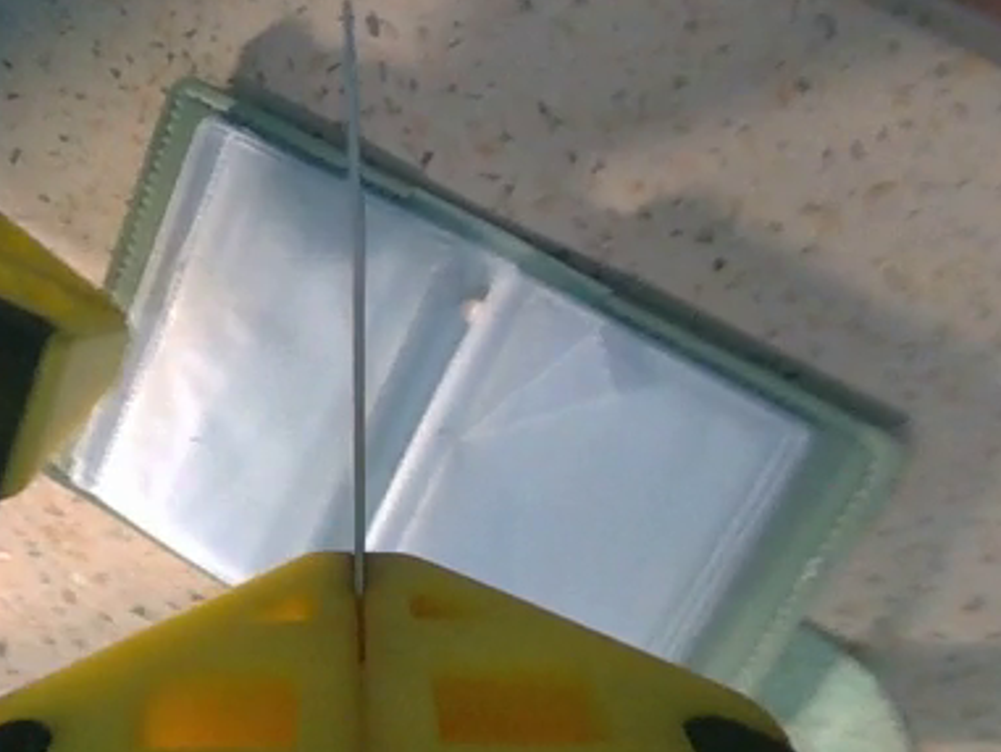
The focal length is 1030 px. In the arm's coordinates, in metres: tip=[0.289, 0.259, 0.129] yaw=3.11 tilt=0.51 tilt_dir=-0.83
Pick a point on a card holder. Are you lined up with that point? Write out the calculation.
Card holder: pixel (608, 479)
Going straight down, the gripper lands at: (570, 352)
Error right in the picture: about 0.008 m
Error up in the picture: about -0.025 m
Picture right, in the arm's axes = (cos(yaw), sin(yaw)) = (cos(3.11), sin(3.11)) = (-1.000, 0.032)
Picture up, in the arm's axes = (-sin(yaw), cos(yaw)) = (-0.032, -1.000)
Move = error right * picture right + error up * picture up = 0.008 * (-1.000, 0.032) + (-0.025) * (-0.032, -1.000) = (-0.007, 0.025) m
Goal = tip + move = (0.289, 0.259) + (-0.007, 0.025) = (0.282, 0.284) m
Distance to move = sqrt((-0.007)^2 + 0.025^2) = 0.026 m
Lined up (within 0.02 m)? 0.026 >= 0.02, so no
